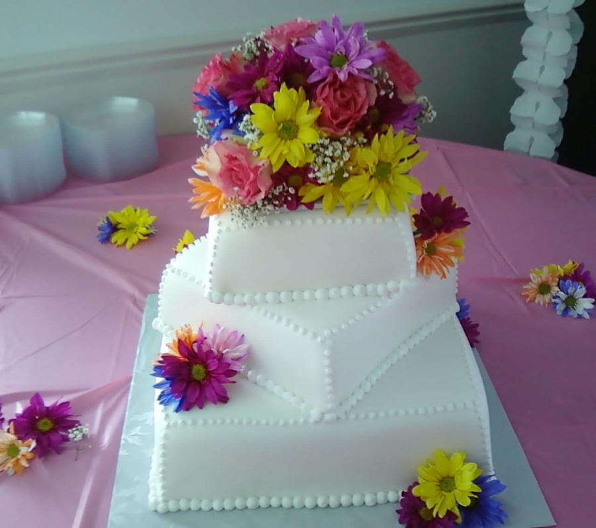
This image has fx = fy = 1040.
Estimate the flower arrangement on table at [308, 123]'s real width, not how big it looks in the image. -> Approximately 7.0 in.
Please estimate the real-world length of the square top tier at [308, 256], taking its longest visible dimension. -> Approximately 6.5 in.
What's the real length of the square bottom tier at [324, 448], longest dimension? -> Approximately 11.4 in.
